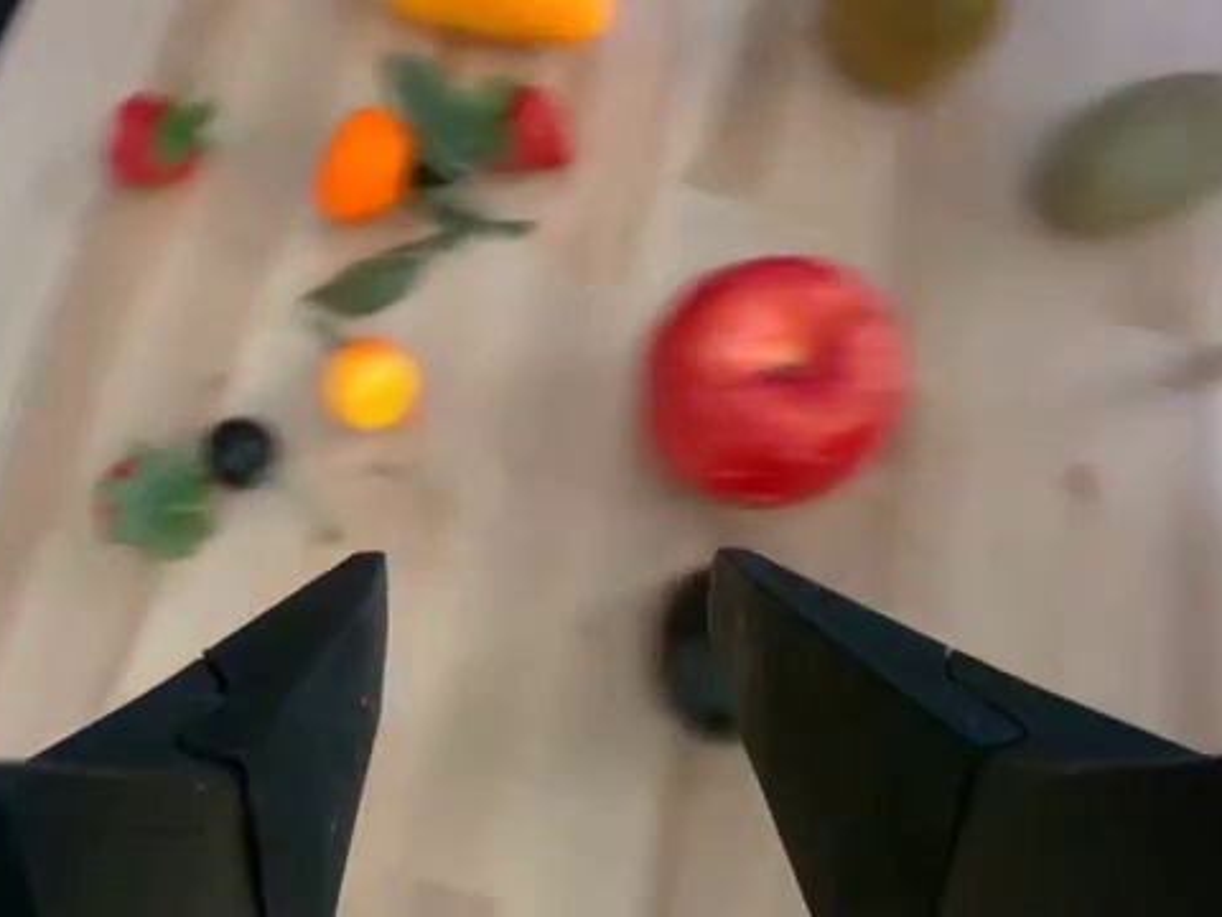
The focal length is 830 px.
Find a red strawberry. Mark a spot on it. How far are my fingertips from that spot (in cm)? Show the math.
Where the fingertips would meet: at (569, 597), depth ≈ 10.9 cm
Red strawberry: at (156, 141), depth ≈ 29.8 cm
Ahead = object depth − fingertip depth = 29.8 − 10.9 = 18.9 cm
Right of the fingertips ≈ -13.1 cm
Down from the fingertips ≈ -13.3 cm
Straight-line distance = √(ahead² + right² + down²) = √(18.9² + (-13.1)² + (-13.3)²) = 26.6 cm
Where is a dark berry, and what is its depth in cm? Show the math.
Position in the image: (243, 449)
Opposite edges: (207, 453), (276, 453)
Span in pixels = 276 − 207 = 69 px
Real span ≈ 2.2 cm
Depth = focal length × real span / span in pixels = 830 × 2.2 / 69 = 26.5 cm
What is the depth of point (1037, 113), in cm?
33.4
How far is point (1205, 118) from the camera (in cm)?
28.3
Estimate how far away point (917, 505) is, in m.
0.29
